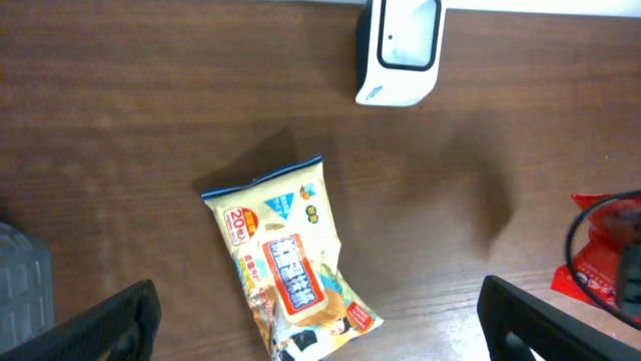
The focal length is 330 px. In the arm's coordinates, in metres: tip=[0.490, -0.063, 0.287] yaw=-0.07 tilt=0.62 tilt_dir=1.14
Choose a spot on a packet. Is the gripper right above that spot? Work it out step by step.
Packet: pixel (272, 212)
Going straight down, the gripper lands at: (260, 239)
Gap right in the image ≈ 0.012 m
Gap up in the image ≈ 0.030 m
Image right, in the arm's axes = (cos(yaw), sin(yaw)) = (cos(-0.07), sin(-0.07)) = (0.998, -0.070)
Image up, in the arm's axes = (-sin(yaw), cos(yaw)) = (0.070, 0.998)
Move = gap right × image right + gap up × image up = 0.012 × (0.998, -0.070) + 0.030 × (0.070, 0.998) = (0.014, 0.029) m
Goal = tip + move = (0.490, -0.063) + (0.014, 0.029) = (0.504, -0.034) m
Distance to move = √(0.014² + 0.029²) = 0.032 m
Lined up (within 0.02 m)? 0.032 ≥ 0.02, so no
